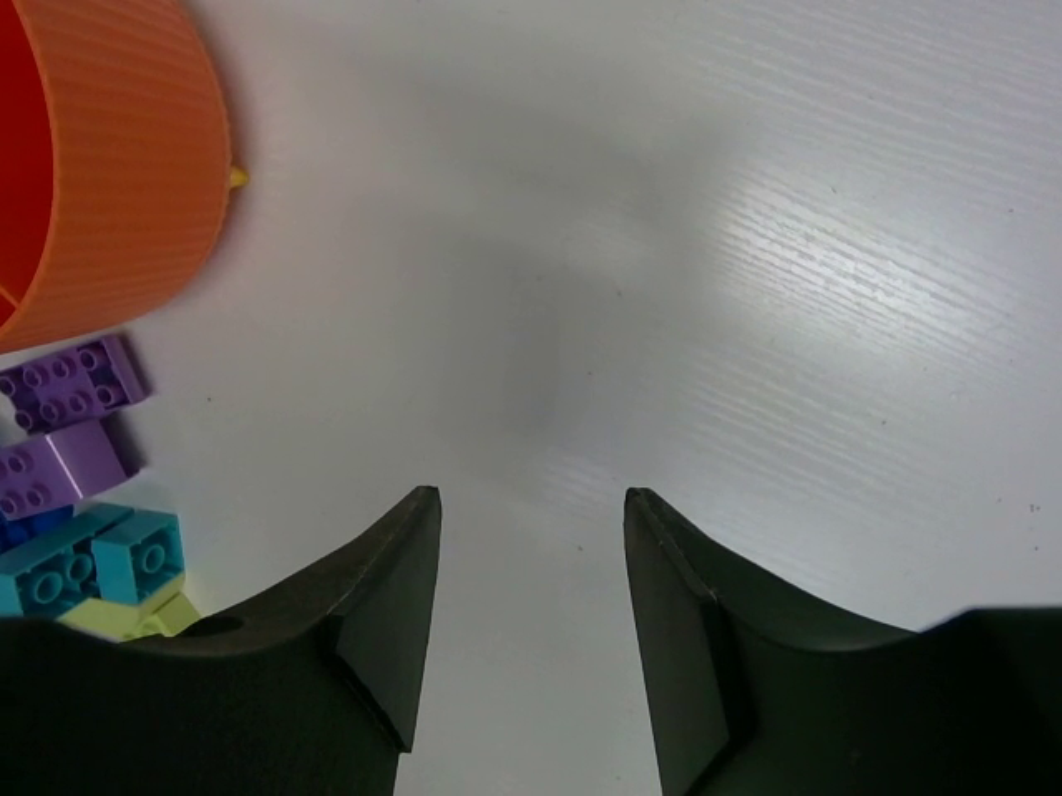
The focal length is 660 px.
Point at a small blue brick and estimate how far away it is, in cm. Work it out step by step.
Position in the image: (138, 554)
Endpoints: (131, 516), (146, 597)
Apparent size = sqrt((146 - 131)^2 + (597 - 516)^2) = 82 px
Actual size ≈ 3.9 cm
Depth = focal length * actual size / apparent size = 660 * 3.9 / 82 = 31.4 cm
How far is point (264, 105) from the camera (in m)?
0.25
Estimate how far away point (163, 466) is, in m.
0.31
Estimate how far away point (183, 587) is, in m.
0.33
